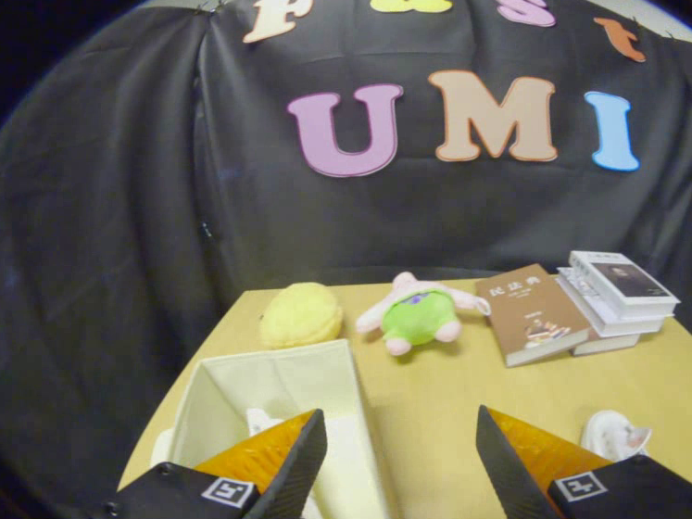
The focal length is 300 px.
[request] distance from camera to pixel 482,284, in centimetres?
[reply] 65.8 centimetres.
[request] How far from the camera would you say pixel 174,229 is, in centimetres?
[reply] 85.7 centimetres.
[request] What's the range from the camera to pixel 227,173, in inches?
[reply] 35.5 inches.
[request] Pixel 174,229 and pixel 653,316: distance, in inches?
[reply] 50.1 inches.
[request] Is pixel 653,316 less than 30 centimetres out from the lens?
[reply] No.
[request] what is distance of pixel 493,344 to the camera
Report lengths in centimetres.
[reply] 49.2 centimetres.
